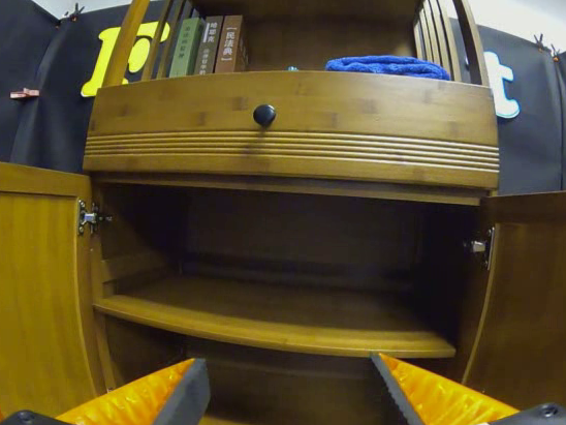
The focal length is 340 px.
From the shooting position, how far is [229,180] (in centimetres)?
39.2

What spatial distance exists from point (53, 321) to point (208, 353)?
1.731 ft

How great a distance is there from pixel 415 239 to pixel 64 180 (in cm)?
72.7

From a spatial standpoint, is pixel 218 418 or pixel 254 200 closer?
pixel 218 418

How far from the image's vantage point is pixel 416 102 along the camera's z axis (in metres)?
0.353

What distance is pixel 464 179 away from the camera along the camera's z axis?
1.110 ft

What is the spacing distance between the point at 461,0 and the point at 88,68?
1.056m

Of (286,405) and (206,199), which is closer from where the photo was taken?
(286,405)

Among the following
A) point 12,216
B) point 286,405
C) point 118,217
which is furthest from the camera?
point 286,405

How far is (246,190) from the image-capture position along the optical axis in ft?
2.606

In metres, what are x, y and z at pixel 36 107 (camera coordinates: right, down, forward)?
(-0.790, -0.383, 0.797)

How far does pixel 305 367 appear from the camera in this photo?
78.0 centimetres

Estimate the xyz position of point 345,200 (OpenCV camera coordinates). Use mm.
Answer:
(147, -33, 769)

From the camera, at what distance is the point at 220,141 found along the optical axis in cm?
38.2

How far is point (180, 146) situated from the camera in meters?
0.389

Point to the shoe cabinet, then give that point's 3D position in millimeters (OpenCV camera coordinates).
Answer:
(292,132), at (11, -104, 371)

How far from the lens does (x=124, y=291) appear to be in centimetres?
53.9

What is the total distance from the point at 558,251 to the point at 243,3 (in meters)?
0.874
